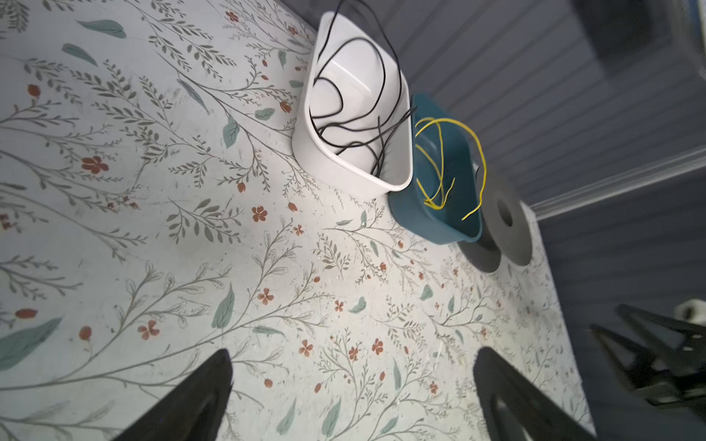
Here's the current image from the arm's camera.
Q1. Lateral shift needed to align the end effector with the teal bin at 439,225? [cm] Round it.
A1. 12 right

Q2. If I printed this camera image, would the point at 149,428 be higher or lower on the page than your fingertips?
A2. lower

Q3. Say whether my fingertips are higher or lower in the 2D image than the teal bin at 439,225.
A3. lower

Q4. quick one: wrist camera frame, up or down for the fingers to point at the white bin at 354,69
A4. up

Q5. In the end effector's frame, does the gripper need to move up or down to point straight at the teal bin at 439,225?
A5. down

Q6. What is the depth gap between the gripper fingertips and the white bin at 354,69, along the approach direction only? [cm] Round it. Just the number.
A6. 41

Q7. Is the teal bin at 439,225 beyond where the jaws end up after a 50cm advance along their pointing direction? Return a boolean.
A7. false

